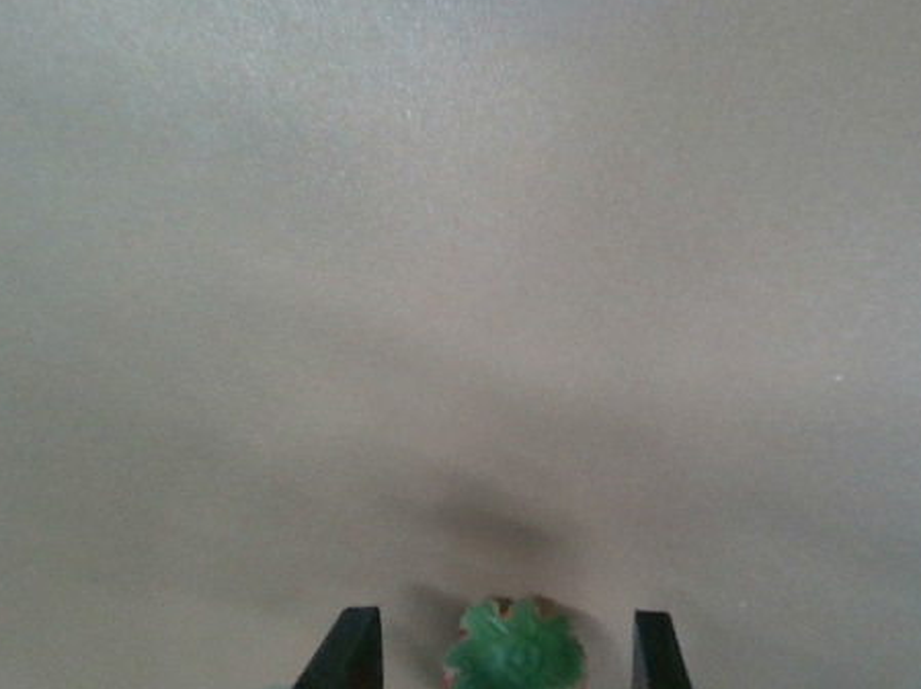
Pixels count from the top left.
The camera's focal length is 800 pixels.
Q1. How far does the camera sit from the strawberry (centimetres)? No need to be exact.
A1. 16 cm

